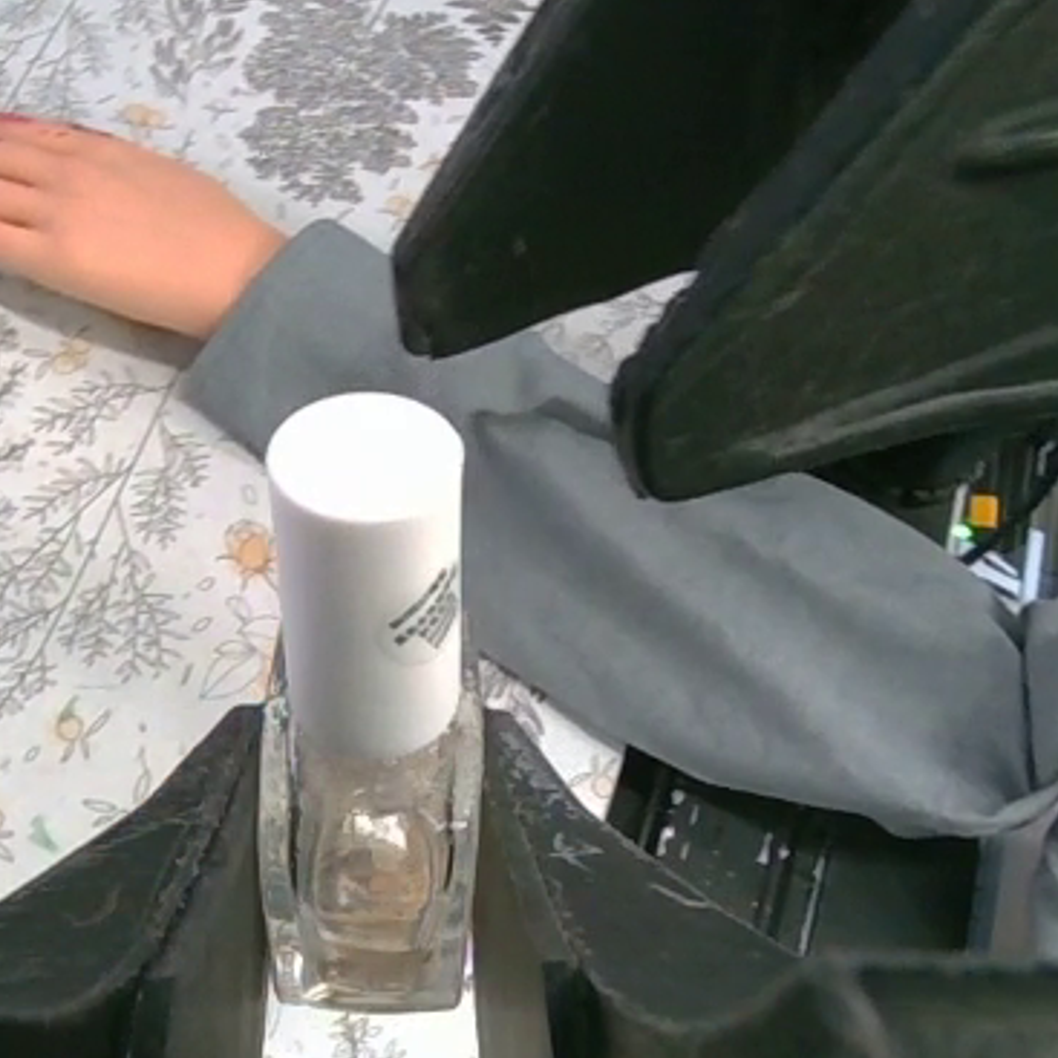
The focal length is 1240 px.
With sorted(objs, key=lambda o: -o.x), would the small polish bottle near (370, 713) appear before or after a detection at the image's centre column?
After.
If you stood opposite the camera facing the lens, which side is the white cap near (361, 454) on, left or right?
Right.
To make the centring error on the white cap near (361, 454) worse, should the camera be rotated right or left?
Right.
